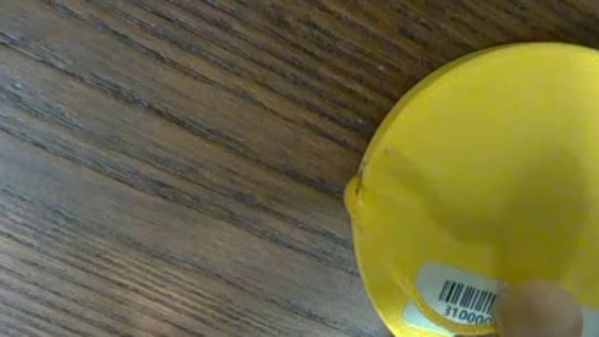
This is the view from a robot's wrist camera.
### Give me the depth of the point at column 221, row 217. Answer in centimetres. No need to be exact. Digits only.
9

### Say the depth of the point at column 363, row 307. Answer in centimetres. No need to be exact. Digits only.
9

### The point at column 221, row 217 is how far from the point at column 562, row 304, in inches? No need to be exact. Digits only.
2

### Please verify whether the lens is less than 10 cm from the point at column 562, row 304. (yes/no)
Yes.

